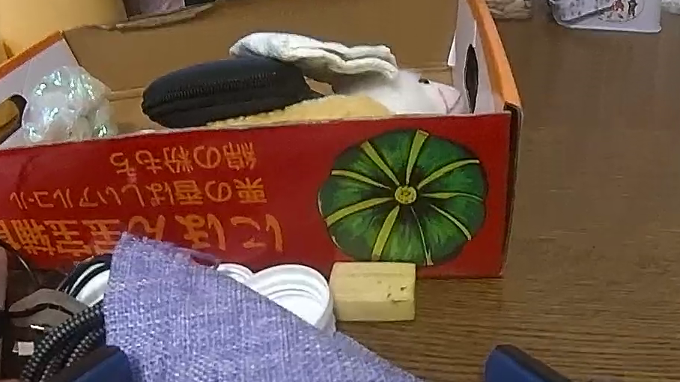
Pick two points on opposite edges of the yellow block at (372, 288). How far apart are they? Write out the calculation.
Real size: about 2.3 cm
Edge pixels: (372, 262), (372, 323)
Size in the image = 323 - 262 = 61 px
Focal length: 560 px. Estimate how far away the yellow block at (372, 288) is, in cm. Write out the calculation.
Depth = focal length * real size / size in the image = 560 * 2.3 / 61 = 21.1 cm
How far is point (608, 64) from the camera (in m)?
0.371
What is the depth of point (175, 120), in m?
0.238
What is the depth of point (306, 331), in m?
0.139
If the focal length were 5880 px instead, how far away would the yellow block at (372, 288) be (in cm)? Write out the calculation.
Depth = focal length * real size / size in the image = 5880 * 2.3 / 61 = 221.7 cm
